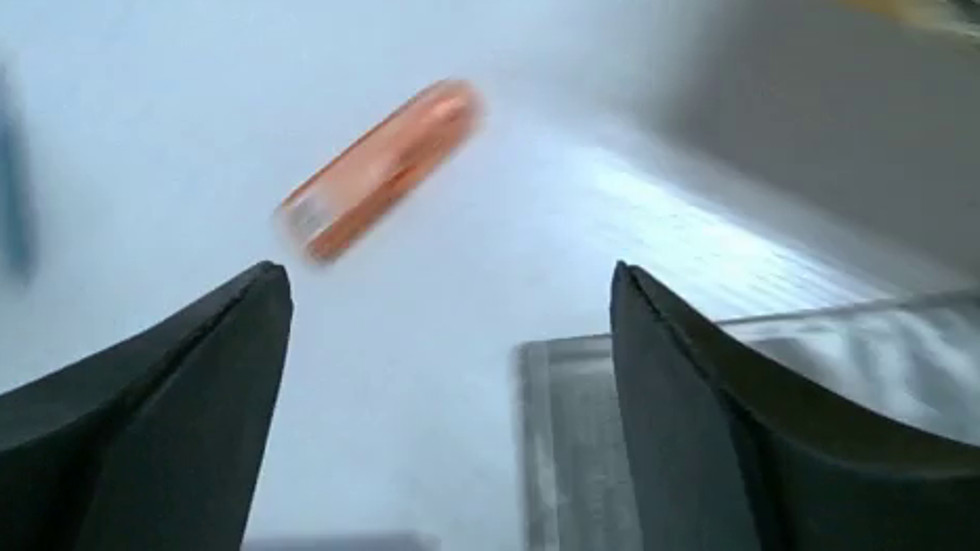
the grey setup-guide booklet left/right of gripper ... Right.
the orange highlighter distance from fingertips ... 15.6 centimetres.
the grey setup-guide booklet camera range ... 24.7 centimetres.
